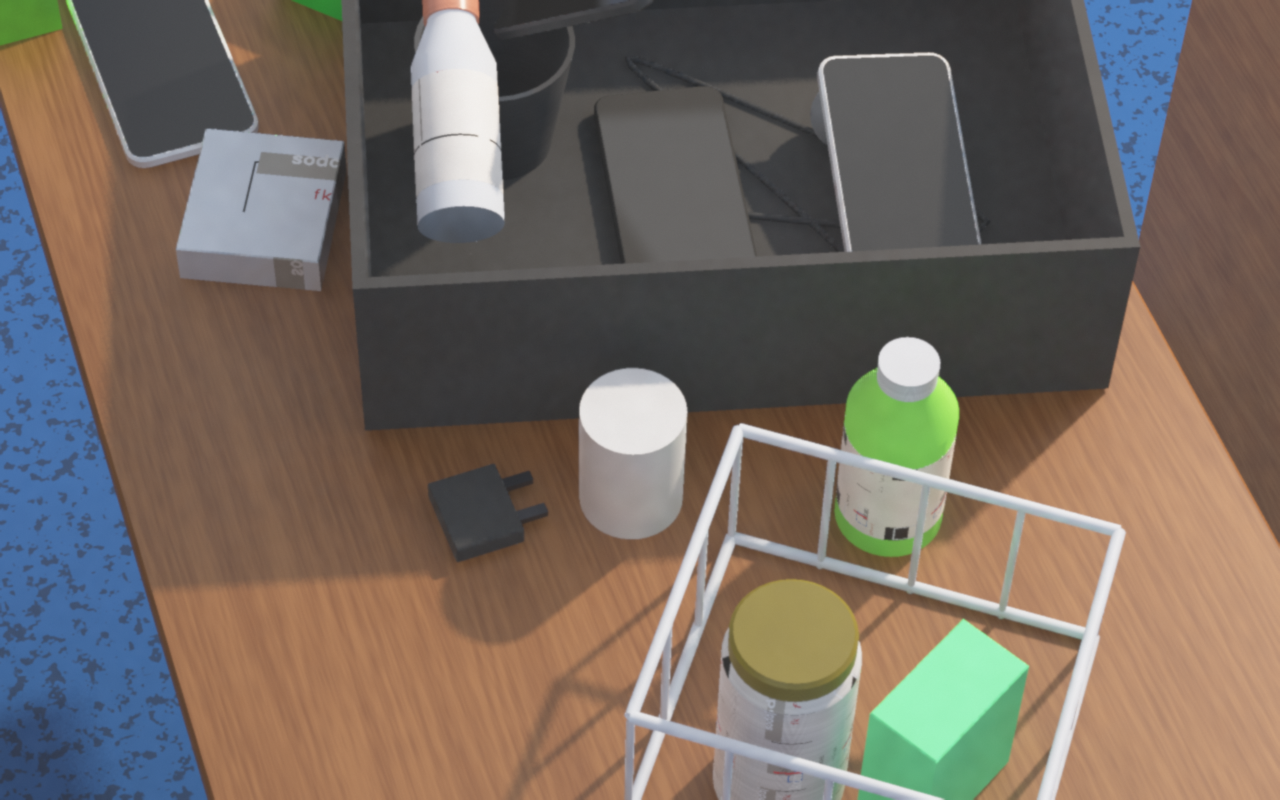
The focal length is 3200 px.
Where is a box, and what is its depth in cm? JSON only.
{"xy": [262, 210], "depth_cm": 176.0}
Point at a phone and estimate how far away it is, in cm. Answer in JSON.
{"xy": [896, 152], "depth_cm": 176.9}
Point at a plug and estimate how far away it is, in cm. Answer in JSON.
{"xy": [481, 511], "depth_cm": 165.8}
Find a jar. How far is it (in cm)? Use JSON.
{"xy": [788, 688], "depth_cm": 145.3}
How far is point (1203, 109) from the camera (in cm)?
242.4
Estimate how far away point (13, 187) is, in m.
2.763
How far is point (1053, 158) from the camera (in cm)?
180.6
